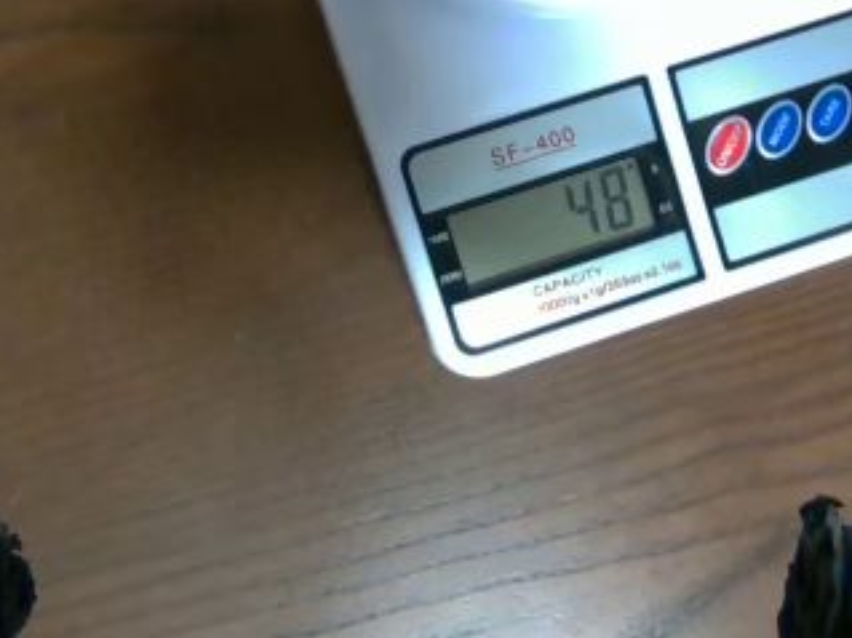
Prompt: Quick one: the display narrower than 4 centimeters? Return a boolean.
Response: True

Prompt: For the white scale at column 658, row 129 to end up horizontally centred in the image, which way sideways does it need to move?
Response: Left

Prompt: Would the display need to be nudged right or left to be horizontally centred in the image?
Response: Left

